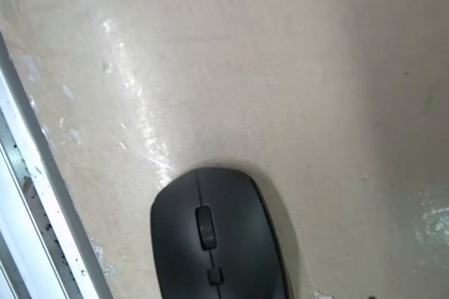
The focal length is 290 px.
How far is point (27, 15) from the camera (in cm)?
13.9
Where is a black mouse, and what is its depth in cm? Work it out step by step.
Pixel: (219, 266)
Opposite edges: (160, 289), (281, 255)
Apparent span = sqrt((281 - 160)**2 + (289 - 255)**2) = 126 px
True span ~ 5.7 cm
Depth = focal length * true span / apparent span = 290 * 5.7 / 126 = 13.1 cm
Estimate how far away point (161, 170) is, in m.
0.15
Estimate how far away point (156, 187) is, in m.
0.15
